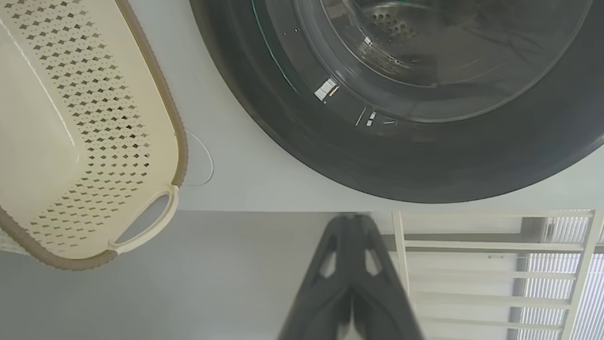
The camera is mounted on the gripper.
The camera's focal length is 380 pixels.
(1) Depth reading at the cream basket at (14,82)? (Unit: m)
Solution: around 0.454 m
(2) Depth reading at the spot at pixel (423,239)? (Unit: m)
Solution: around 1.726 m
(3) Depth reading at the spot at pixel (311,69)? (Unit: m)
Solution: around 0.408 m
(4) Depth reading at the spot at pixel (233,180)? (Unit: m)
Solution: around 0.564 m
